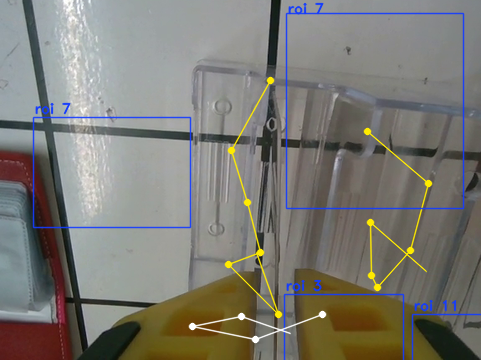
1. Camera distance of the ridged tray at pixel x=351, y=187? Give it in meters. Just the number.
0.157
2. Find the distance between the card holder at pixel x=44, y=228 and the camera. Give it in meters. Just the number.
0.163
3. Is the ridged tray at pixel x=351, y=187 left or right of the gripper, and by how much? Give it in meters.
right 0.038
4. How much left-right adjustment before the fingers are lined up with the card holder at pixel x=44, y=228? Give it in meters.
left 0.114
